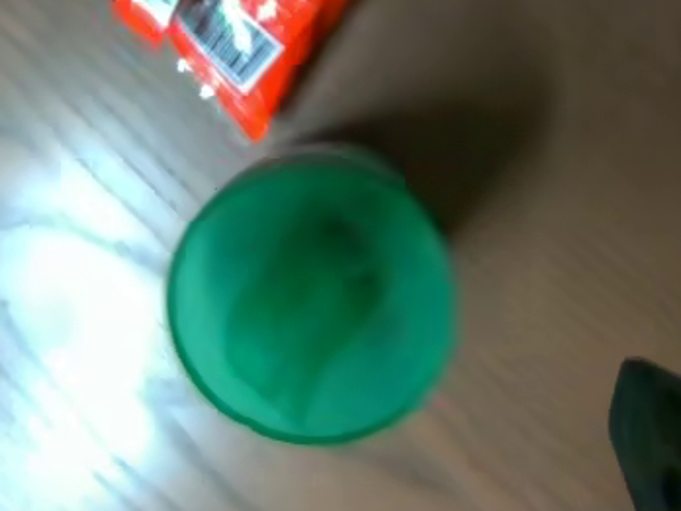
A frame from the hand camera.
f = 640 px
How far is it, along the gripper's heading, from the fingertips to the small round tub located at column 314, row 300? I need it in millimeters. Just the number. 44
